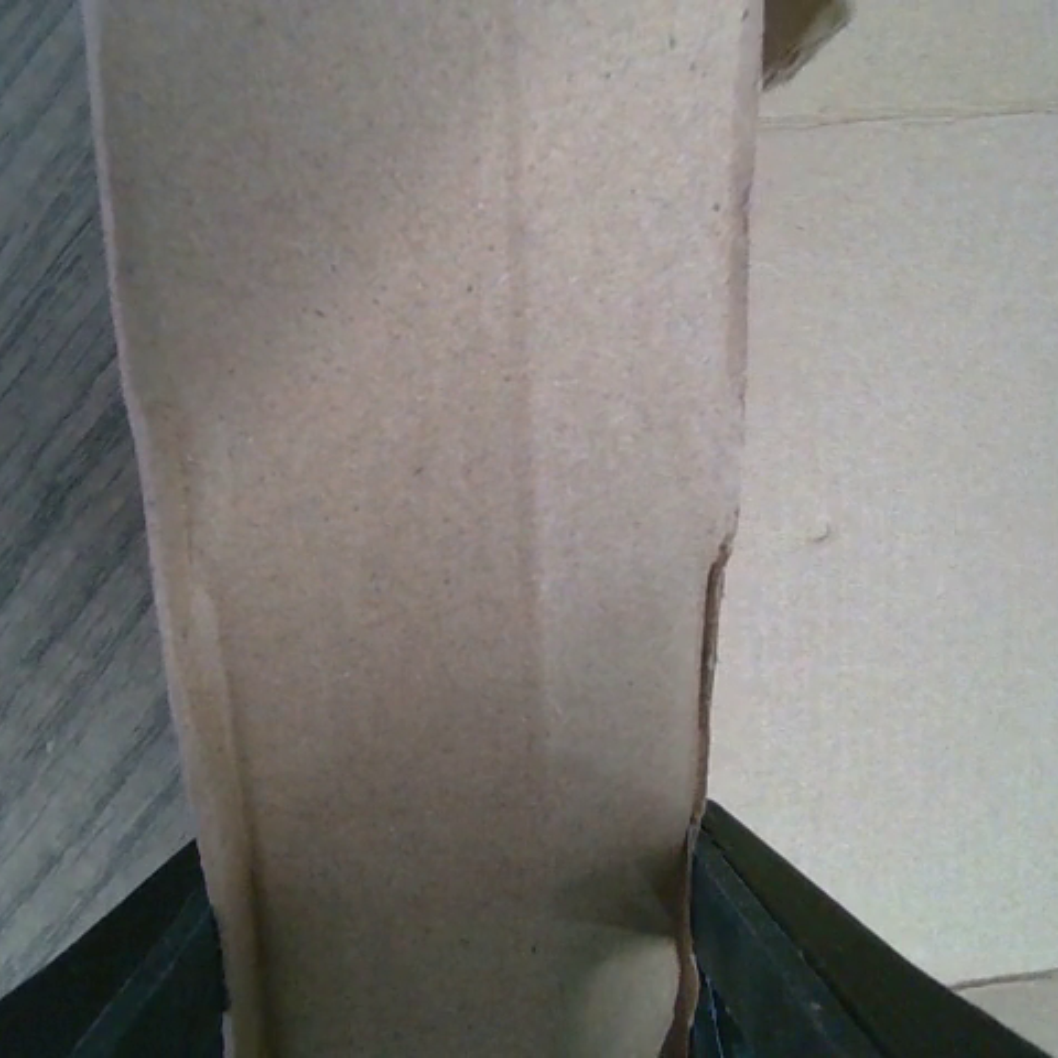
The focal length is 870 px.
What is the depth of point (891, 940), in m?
0.176
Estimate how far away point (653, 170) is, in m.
0.064
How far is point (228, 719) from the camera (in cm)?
6.8
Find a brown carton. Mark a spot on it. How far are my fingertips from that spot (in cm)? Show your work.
Where the fingertips would meet: at (475, 851), depth ≈ 9.5 cm
Brown carton: at (428, 236), depth ≈ 6.3 cm
Ahead = object depth − fingertip depth = 6.3 − 9.5 = -3.2 cm
Right of the fingertips ≈ -0.4 cm
Down from the fingertips ≈ -5.7 cm
Distance = √(ahead² + right² + down²) = √((-3.2)² + (-0.4)² + (-5.7)²) = 6.5 cm
